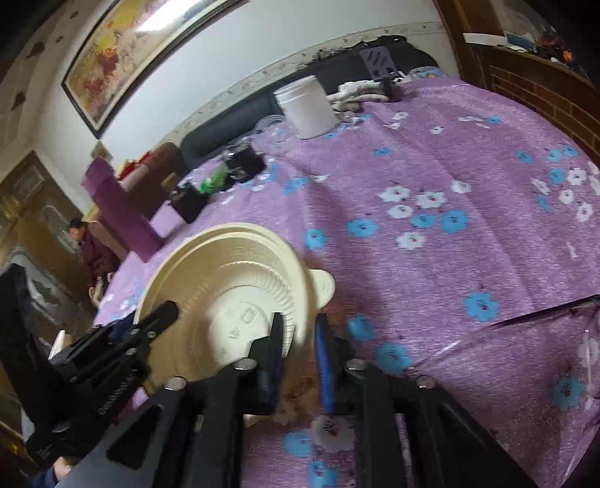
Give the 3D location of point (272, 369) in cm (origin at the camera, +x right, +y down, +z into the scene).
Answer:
(-0.9, 4.0, 7.6)

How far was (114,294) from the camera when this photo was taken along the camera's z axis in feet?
1.257

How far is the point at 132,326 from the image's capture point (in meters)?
0.131

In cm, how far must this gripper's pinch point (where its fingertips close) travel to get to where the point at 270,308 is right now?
4.2

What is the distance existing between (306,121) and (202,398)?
0.417 m

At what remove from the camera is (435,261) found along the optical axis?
141mm

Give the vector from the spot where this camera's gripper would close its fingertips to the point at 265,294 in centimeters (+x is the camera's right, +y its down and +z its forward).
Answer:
(-2.4, -1.0, 4.2)

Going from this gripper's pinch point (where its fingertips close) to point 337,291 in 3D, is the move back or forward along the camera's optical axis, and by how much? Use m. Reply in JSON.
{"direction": "forward", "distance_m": 0.031}

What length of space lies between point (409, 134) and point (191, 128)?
1.876 m

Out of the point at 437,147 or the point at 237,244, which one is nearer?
the point at 237,244

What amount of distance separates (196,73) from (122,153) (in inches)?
46.70

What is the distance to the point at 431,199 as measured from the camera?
0.573 feet

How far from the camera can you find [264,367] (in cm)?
7.7

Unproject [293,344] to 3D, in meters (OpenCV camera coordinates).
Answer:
(-0.001, 0.041, 0.107)

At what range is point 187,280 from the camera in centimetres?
18.6

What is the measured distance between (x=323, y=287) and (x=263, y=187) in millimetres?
239

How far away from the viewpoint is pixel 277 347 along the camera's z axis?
0.090 meters

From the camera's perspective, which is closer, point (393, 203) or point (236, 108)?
point (393, 203)

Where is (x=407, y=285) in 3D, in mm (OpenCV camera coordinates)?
(75, 18, 142)

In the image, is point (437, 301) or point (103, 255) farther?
point (103, 255)

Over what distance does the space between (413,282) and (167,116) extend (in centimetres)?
211.8

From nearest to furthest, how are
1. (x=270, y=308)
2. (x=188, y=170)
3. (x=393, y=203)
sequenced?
(x=270, y=308), (x=393, y=203), (x=188, y=170)

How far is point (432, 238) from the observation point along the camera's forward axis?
0.153 m

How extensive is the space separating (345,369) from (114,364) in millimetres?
130

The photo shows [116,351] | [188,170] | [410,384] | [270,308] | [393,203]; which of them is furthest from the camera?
[188,170]

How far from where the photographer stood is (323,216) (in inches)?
7.93

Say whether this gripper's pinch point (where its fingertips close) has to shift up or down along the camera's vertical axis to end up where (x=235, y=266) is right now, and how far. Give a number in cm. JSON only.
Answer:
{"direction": "up", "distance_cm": 3.0}
